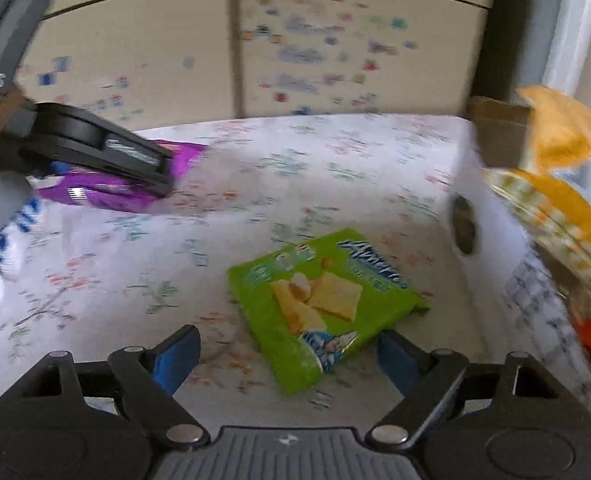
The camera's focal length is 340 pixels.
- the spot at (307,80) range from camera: 317 millimeters.
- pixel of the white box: (485,195)
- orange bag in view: True.
